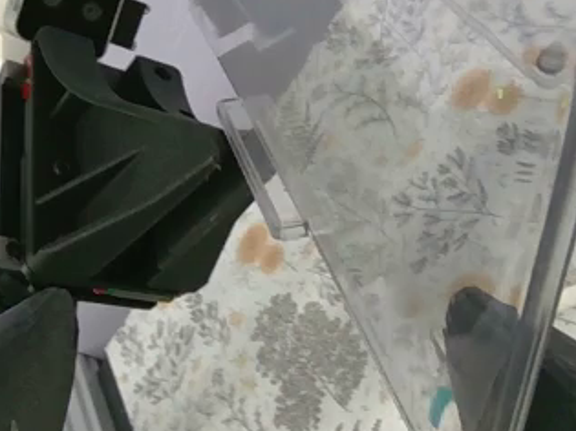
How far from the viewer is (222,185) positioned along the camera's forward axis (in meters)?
0.240

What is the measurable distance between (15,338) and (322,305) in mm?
565

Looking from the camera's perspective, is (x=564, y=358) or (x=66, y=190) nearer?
(x=564, y=358)

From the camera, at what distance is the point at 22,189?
0.273 m

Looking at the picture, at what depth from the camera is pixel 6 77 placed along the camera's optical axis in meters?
0.297

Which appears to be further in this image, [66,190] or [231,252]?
[231,252]

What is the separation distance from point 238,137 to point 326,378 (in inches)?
16.77

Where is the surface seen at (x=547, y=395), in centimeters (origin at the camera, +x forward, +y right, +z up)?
(9.8, 3.2, -2.2)

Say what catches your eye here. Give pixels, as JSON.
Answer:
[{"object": "lid", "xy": [436, 119]}]

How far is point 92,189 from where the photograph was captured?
0.838 ft

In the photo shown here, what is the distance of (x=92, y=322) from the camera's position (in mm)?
963

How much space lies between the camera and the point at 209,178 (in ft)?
0.782

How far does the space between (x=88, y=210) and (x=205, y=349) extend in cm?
52.8

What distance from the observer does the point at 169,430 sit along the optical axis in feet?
2.495

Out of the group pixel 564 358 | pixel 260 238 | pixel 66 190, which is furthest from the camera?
pixel 260 238

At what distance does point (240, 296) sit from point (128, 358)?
0.608 feet

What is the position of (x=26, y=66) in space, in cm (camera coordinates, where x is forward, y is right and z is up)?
(29.4, -9.9, 5.6)

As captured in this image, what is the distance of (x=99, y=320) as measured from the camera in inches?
37.59
